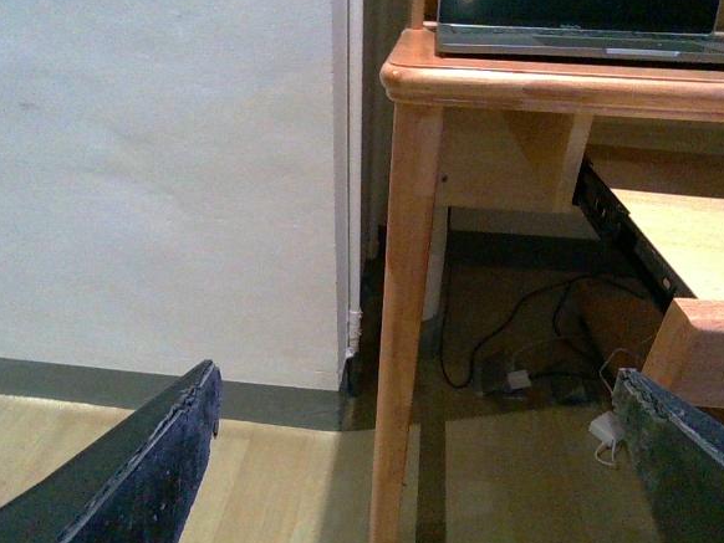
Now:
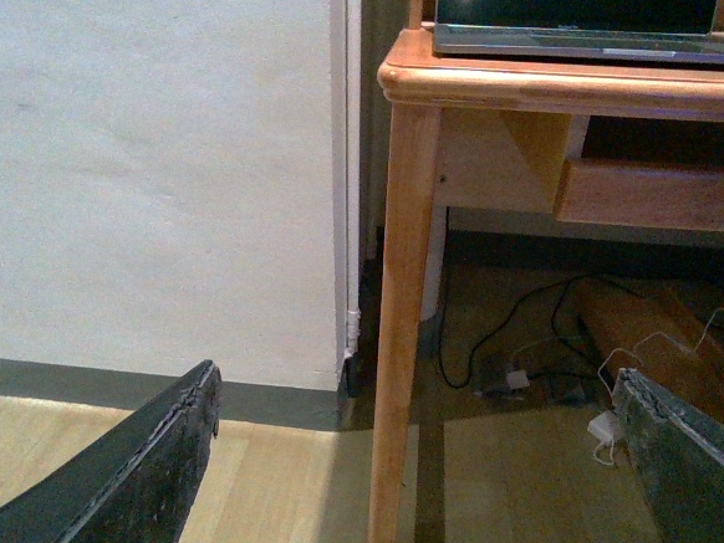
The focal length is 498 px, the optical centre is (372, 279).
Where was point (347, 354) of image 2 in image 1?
[348, 354]
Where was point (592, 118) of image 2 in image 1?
[595, 118]
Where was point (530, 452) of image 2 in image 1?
[531, 453]
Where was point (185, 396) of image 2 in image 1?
on the gripper
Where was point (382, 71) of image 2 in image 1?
[385, 70]
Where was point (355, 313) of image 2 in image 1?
[356, 313]
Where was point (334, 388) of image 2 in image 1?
[335, 388]
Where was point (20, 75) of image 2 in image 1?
[22, 74]
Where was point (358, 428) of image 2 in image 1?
[360, 427]
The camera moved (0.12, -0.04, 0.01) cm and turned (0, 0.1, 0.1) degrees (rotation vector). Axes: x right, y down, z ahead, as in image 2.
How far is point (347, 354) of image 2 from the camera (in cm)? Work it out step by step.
Match in image 1: (348, 354)
Lens distortion: small
Without the rotation = (348, 354) rotated by (0, -0.1, -0.1) degrees = (347, 354)
Shift in x = 347 − 347 = 0 px, too small to triangulate
Depth ≈ 96.0 cm
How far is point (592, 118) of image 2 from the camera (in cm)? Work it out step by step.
Match in image 1: (595, 118)
Lens distortion: small
Without the rotation = (595, 118) rotated by (0, -0.1, -0.1) degrees = (594, 118)
Shift in x = 594 − 592 = 2 px, too small to triangulate
Depth ≈ 38.7 cm
